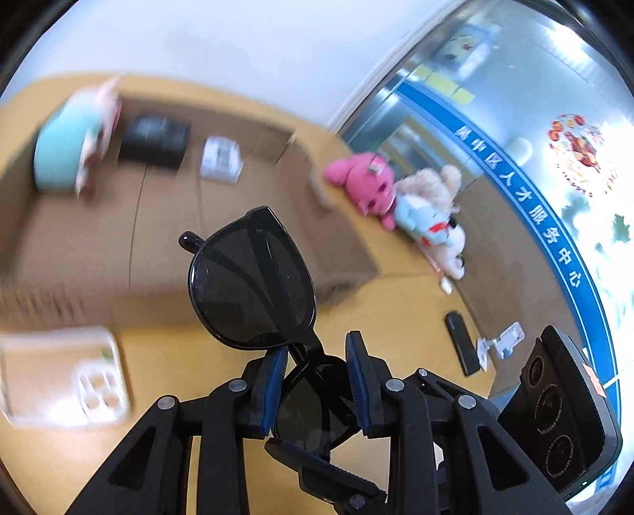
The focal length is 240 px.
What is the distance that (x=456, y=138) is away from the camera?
676 millimetres

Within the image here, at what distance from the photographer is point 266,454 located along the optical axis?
173 mm

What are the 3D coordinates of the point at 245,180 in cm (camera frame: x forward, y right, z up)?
(37.7, -12.2, 15.9)

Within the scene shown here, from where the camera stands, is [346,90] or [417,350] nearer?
[417,350]

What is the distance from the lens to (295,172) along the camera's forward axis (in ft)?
1.358

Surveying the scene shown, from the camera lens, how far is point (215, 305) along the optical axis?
3.90 inches

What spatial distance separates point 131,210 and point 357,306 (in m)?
0.342

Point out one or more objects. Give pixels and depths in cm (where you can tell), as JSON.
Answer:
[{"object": "open brown cardboard box", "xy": [167, 234], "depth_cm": 23.5}, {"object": "white phone case", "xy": [63, 376]}]

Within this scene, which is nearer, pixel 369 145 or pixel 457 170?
pixel 457 170

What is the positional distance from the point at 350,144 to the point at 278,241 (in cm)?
112.5

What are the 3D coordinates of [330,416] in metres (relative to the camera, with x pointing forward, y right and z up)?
(0.111, 0.006, -0.074)

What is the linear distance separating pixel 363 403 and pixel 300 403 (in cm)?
5.0

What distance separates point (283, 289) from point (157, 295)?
0.162 m

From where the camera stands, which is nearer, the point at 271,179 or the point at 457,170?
the point at 271,179

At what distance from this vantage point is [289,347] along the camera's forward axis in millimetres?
113

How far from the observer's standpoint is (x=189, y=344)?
19.5 cm

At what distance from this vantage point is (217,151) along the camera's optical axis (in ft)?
1.106

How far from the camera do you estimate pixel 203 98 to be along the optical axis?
505 mm
